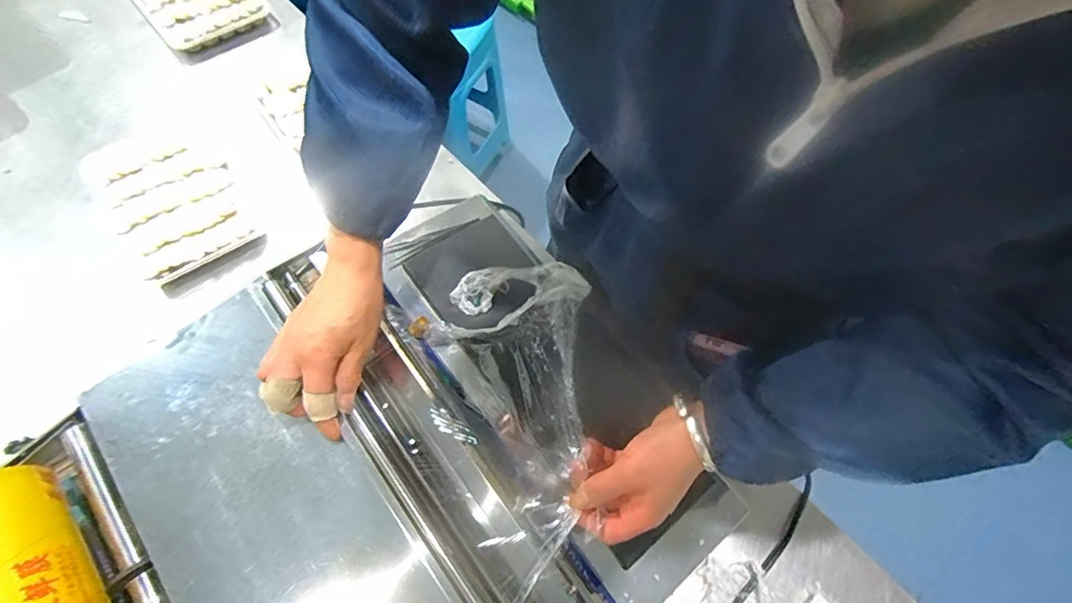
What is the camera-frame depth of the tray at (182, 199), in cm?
64.5
